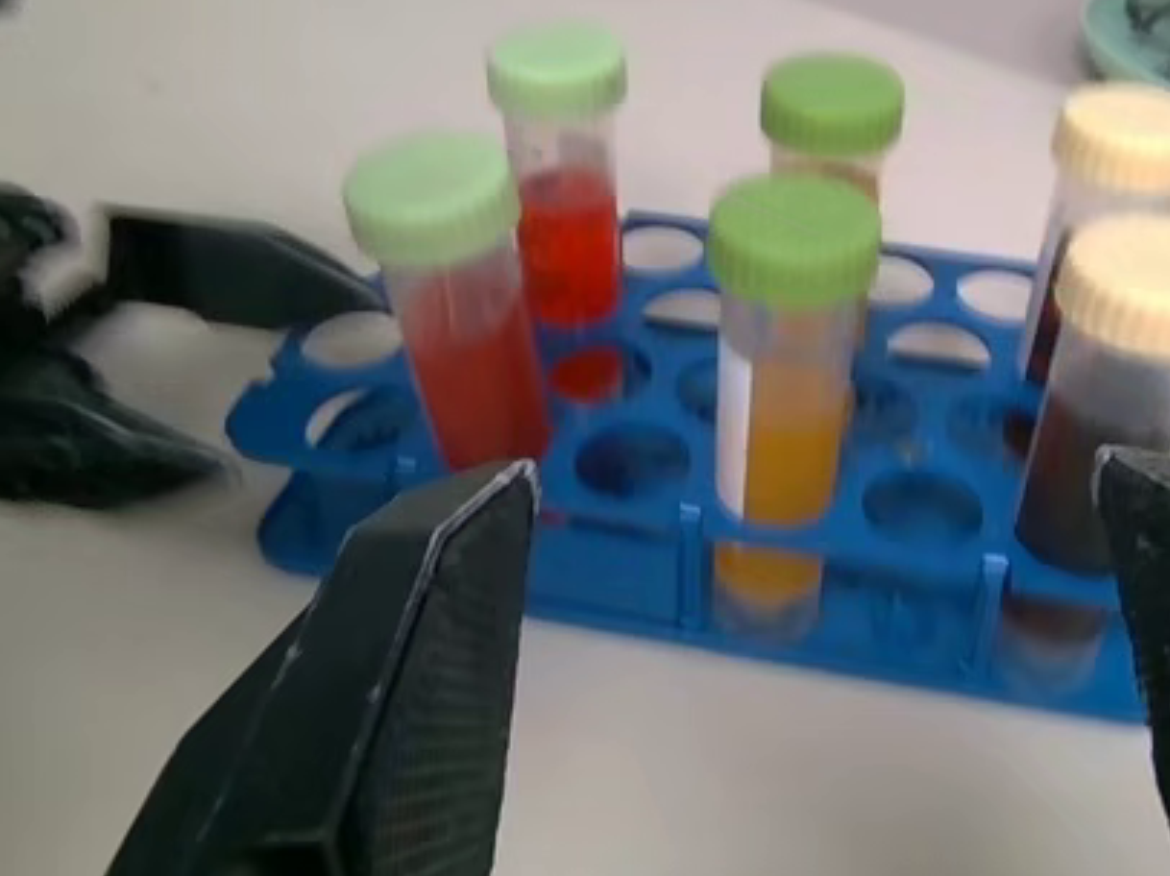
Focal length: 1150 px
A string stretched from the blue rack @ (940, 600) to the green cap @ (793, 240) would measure 4 inches.
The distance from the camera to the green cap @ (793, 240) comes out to 9 inches.
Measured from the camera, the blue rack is 11 inches away.
